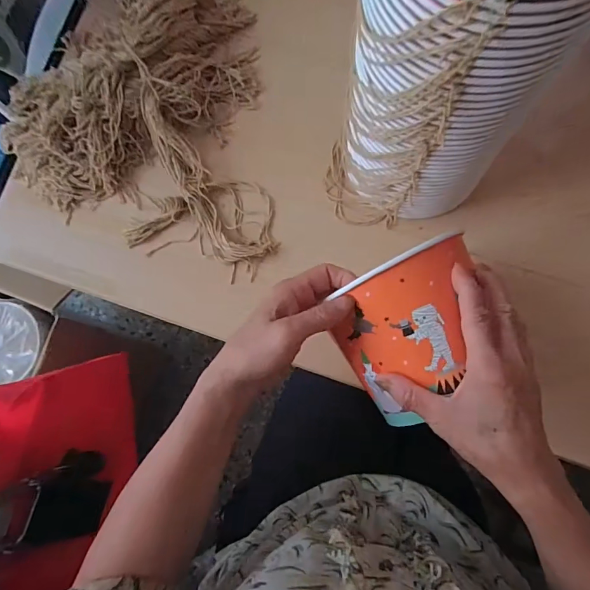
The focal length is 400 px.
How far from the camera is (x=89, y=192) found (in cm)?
53.8

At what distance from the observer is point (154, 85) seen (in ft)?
1.685

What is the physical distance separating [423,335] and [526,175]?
266 millimetres

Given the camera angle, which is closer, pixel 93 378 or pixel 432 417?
pixel 432 417

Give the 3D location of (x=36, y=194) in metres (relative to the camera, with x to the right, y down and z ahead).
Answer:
(-0.334, -0.127, 0.545)

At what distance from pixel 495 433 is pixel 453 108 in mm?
240

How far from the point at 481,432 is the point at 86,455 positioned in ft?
1.721

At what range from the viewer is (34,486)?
1.524 feet

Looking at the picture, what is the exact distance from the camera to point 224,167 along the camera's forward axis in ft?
1.771

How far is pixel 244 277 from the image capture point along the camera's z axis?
1.640ft

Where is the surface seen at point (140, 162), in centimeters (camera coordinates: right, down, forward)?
(-19.9, -16.7, 54.4)

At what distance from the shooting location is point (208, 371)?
336 millimetres

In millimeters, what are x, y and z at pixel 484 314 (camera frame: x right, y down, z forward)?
(146, 16, 307)

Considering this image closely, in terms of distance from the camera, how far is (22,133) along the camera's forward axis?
1.835 ft

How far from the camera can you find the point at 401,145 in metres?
0.370

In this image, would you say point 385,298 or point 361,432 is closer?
point 385,298

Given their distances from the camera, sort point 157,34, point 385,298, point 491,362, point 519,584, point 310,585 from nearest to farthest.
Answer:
point 310,585 < point 491,362 < point 385,298 < point 519,584 < point 157,34

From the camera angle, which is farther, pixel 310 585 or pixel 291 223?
pixel 291 223

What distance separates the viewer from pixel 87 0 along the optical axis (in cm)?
60.8

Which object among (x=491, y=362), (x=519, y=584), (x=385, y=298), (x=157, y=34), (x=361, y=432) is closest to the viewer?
(x=491, y=362)

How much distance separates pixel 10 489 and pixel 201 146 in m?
0.460

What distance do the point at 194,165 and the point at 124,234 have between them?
0.404 feet

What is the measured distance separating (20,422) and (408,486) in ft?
1.477
